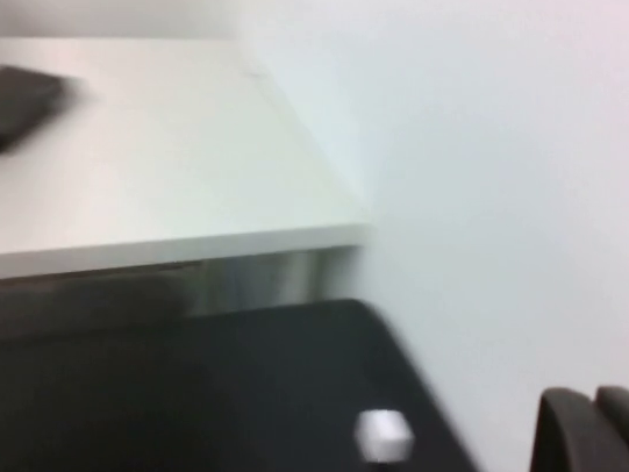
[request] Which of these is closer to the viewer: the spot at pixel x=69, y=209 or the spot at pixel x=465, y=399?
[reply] The spot at pixel x=465, y=399
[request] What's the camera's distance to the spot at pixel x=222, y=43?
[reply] 50.7 inches
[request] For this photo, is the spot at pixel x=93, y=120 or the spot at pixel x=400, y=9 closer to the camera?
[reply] The spot at pixel x=400, y=9
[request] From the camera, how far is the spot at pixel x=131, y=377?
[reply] 27.0 inches
